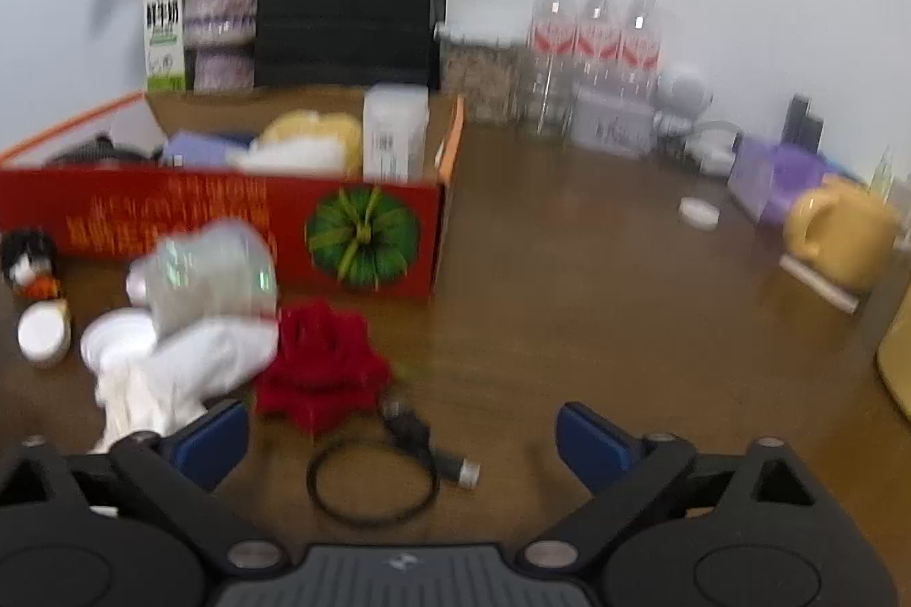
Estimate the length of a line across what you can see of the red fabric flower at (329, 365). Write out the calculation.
Actual span ≈ 5.2 cm
Edges: (304, 432), (350, 311)
Apparent span = √((350 - 304)² + (432 - 311)²) = 129 px
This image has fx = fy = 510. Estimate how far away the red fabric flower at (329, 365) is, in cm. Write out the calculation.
Depth = focal length × actual span / apparent span = 510 × 5.2 / 129 = 20.6 cm
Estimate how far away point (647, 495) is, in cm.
6.8
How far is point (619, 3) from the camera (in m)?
0.601
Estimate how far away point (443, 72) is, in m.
0.628
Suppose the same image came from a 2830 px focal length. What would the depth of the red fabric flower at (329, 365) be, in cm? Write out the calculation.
Depth = focal length × actual span / apparent span = 2830 × 5.2 / 129 = 114.1 cm
